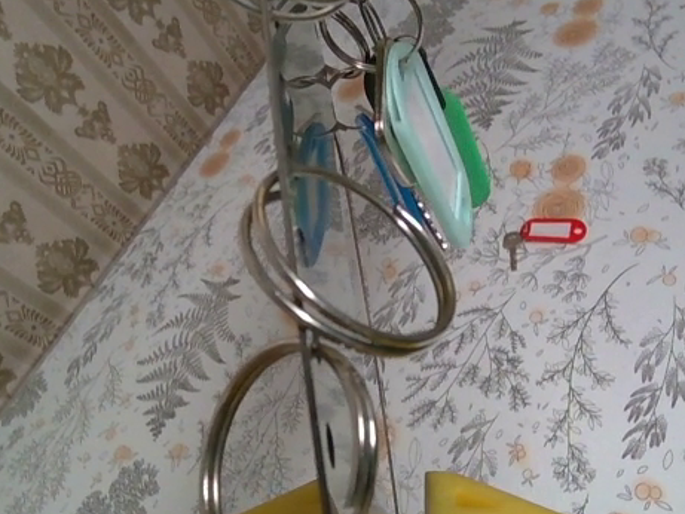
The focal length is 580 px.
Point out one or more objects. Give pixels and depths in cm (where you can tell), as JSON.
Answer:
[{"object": "keyring", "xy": [369, 339]}, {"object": "red-tagged key", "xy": [547, 232], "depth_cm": 42.6}, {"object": "green-tagged key", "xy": [437, 150]}]

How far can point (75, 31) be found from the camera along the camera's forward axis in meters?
0.629

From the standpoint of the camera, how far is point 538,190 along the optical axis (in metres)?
0.457

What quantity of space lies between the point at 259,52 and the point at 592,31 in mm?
454

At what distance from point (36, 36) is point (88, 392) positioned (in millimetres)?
352

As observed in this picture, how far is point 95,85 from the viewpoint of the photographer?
652mm

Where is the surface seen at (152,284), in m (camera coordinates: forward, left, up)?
(0.605, 0.192, -0.029)

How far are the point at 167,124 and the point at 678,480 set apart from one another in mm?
647

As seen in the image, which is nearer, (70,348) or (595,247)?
(595,247)

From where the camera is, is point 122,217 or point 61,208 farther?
point 122,217

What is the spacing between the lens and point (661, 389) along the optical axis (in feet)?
1.071

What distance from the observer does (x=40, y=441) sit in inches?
21.22

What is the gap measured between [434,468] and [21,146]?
0.511 meters

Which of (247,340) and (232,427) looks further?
(247,340)

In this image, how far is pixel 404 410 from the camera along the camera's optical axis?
1.296 feet

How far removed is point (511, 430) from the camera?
35.4cm

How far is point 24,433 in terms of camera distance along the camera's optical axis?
0.555 metres

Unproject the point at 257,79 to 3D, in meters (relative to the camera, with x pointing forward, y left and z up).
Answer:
(0.760, 0.107, 0.226)
